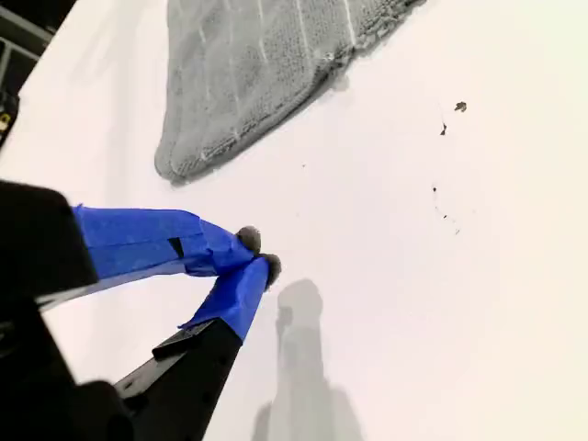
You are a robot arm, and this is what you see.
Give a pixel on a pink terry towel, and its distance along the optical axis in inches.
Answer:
There isn't a pink terry towel in this view.
